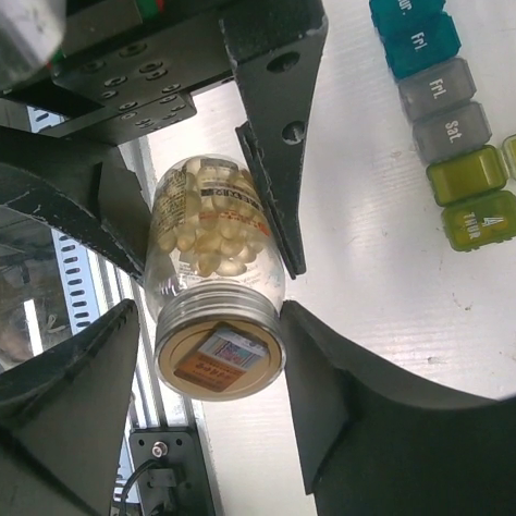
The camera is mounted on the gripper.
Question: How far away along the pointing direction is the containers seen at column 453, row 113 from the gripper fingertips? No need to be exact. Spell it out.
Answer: six inches

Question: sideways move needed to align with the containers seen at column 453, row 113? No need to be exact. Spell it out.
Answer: right six inches

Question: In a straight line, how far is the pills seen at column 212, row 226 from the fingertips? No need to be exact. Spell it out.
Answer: one inch

